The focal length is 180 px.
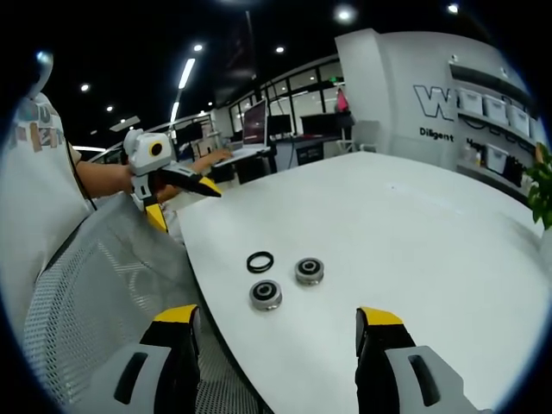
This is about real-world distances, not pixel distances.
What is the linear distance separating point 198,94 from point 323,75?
271.5cm

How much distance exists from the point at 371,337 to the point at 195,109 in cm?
518.1

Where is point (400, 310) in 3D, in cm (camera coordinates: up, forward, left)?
(-11.7, 17.2, -15.6)

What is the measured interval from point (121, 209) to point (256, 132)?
0.721 metres

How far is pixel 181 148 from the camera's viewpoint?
3035 millimetres

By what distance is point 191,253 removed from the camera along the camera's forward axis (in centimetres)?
34.9

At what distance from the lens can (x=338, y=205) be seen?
441mm

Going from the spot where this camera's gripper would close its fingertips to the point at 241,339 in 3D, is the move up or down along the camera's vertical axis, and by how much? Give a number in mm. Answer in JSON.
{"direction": "down", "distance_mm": 83}

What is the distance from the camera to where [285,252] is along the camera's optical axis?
316mm

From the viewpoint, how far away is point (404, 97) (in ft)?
4.629

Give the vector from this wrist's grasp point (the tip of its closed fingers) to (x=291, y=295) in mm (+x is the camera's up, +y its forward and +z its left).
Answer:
(-43, 107, -15)

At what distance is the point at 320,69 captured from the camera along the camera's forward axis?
2.485m

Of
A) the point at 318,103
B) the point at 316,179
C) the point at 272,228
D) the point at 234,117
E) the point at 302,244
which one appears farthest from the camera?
the point at 234,117

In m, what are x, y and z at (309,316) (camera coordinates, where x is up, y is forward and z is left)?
(-0.121, 0.200, -0.038)

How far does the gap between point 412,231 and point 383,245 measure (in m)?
0.091

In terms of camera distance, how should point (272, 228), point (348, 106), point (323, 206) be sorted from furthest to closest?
point (348, 106), point (323, 206), point (272, 228)

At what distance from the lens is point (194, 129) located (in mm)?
2876

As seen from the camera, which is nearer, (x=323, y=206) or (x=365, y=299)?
(x=365, y=299)

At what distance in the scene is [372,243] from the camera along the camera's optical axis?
0.297 meters

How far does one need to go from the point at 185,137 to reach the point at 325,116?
251.2 cm

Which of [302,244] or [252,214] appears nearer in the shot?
[302,244]

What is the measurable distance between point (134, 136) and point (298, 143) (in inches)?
78.99

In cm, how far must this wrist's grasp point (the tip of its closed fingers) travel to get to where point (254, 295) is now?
10.6

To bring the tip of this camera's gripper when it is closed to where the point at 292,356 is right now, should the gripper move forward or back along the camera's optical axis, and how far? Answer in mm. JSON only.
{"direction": "forward", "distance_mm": 30}

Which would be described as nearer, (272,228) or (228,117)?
(272,228)

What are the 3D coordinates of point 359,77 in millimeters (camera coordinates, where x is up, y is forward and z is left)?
(1869, 1698, -1072)

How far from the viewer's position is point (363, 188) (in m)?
0.518
